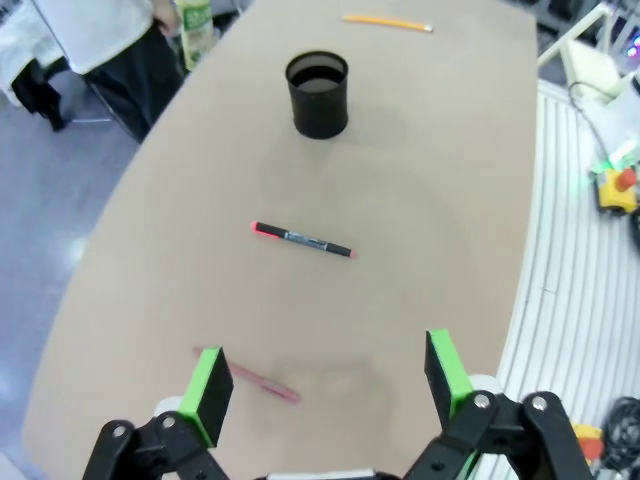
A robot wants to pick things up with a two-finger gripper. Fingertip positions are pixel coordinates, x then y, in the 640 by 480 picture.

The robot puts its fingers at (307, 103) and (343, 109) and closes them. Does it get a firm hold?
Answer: No

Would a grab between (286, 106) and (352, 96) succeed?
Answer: Yes

